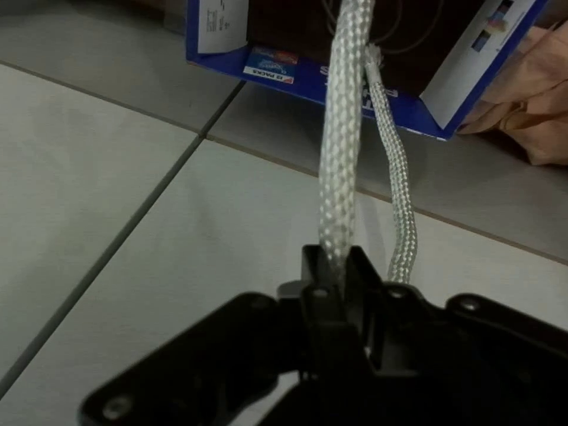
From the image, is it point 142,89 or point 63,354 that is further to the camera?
point 142,89

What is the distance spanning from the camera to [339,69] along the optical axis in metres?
0.169

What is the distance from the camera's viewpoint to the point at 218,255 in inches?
11.85

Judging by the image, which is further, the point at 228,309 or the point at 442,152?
the point at 442,152

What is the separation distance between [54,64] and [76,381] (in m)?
0.365

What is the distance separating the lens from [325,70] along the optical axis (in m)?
0.413

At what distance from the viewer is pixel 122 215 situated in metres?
0.306

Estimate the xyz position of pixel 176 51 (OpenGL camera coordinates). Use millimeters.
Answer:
(-139, 209, -554)

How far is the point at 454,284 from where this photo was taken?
1.143ft

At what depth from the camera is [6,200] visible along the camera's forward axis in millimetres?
287

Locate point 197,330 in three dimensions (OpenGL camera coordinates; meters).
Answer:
(-0.022, -0.029, -0.107)

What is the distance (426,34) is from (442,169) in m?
0.171

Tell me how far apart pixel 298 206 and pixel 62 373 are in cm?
21.8

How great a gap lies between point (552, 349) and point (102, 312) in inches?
8.52

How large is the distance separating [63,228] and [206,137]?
17.6 centimetres

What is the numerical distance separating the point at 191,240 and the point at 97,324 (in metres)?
0.090

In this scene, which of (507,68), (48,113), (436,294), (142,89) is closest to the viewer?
(436,294)

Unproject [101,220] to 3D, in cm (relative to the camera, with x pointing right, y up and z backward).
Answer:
(-12.8, -0.5, -29.6)

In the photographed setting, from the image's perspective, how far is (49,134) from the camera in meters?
0.353

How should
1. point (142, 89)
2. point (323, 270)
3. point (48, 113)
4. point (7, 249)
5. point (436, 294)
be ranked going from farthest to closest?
point (142, 89)
point (48, 113)
point (436, 294)
point (7, 249)
point (323, 270)

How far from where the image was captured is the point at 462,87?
0.365 metres

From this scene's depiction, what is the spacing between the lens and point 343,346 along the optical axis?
96 millimetres

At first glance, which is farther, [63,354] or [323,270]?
[63,354]
